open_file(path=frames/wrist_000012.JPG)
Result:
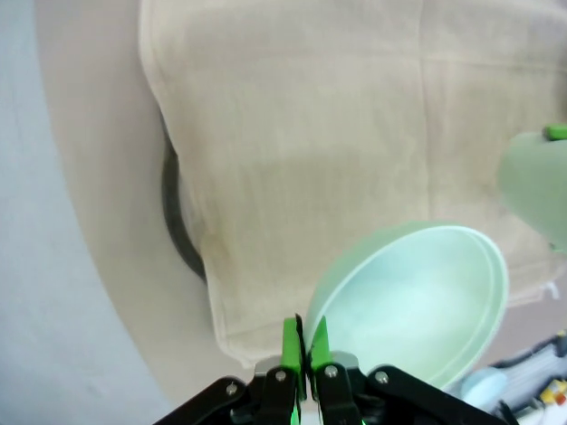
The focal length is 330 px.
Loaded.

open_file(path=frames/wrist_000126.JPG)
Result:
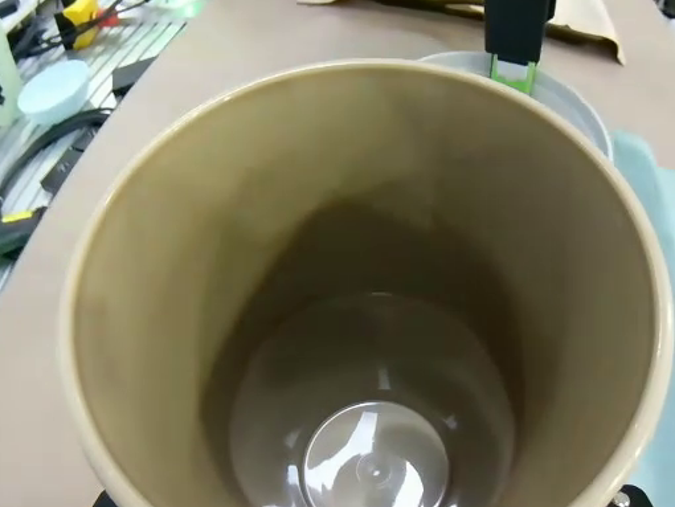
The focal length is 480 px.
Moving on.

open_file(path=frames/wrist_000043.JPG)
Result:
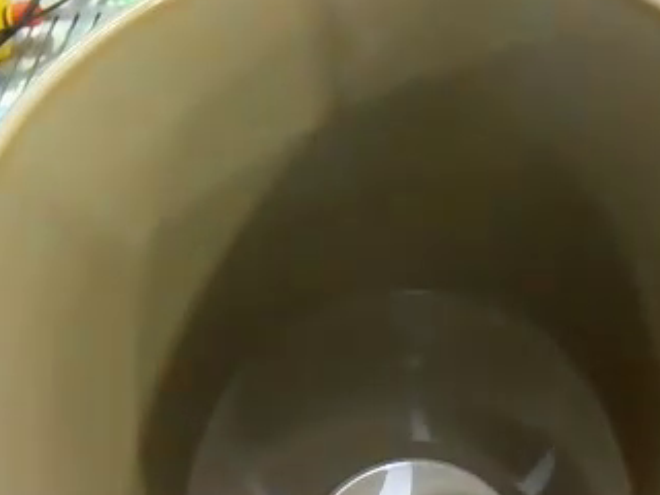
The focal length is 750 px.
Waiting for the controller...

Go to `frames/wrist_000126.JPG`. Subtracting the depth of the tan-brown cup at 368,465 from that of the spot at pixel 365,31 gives thirty centimetres.
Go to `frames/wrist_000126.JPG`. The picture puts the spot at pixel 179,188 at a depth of ten centimetres.
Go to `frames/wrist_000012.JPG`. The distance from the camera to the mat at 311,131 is twenty-five centimetres.
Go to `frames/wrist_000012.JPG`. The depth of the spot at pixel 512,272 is thirty-four centimetres.
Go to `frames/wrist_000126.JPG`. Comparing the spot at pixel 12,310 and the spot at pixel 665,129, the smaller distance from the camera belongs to the spot at pixel 12,310.
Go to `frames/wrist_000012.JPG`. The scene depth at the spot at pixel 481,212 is thirty centimetres.
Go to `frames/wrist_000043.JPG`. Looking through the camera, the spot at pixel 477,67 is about eleven centimetres away.
